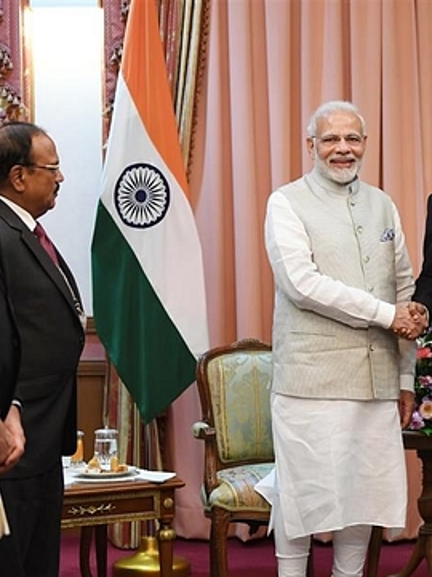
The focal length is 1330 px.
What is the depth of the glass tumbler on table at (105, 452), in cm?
505.9
